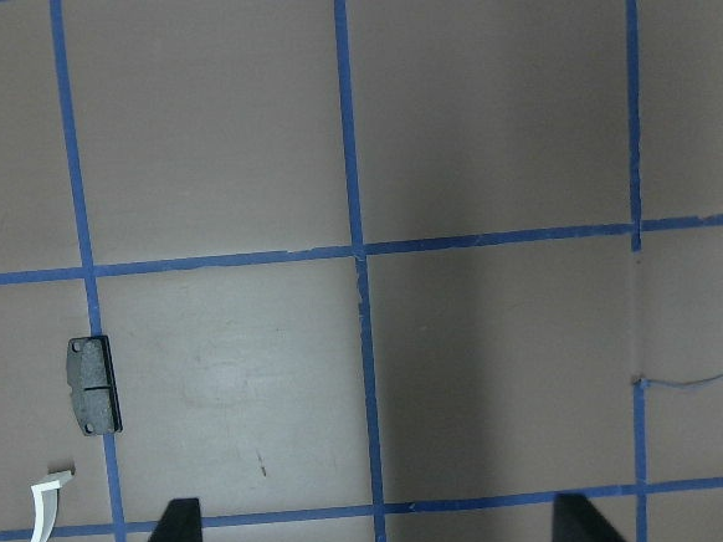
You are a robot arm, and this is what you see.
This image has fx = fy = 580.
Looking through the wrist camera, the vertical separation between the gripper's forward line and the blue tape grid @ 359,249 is 6 cm up.
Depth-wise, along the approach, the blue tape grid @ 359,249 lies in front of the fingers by 36 cm.
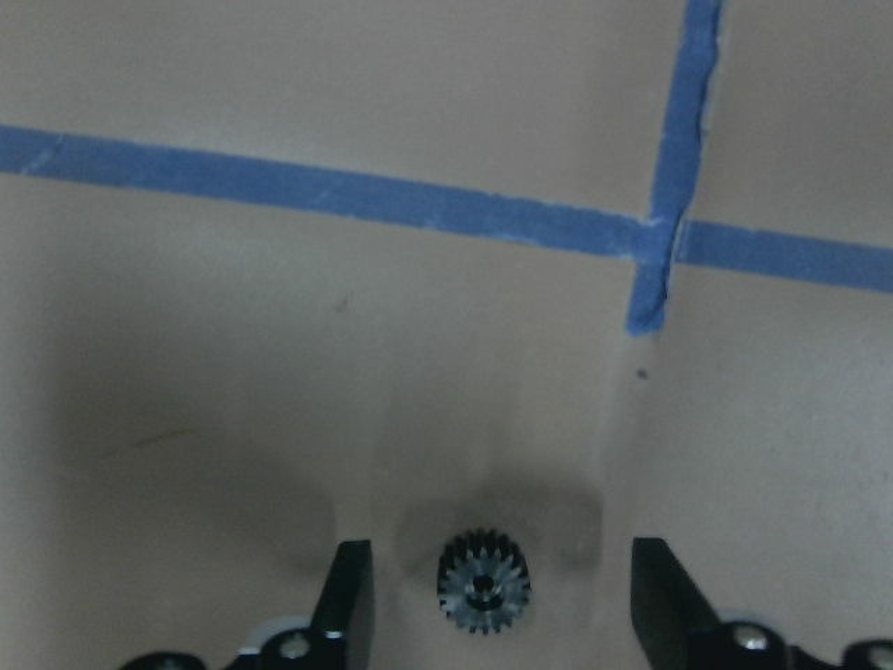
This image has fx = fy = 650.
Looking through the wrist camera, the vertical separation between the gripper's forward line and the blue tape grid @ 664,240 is 8 cm up.
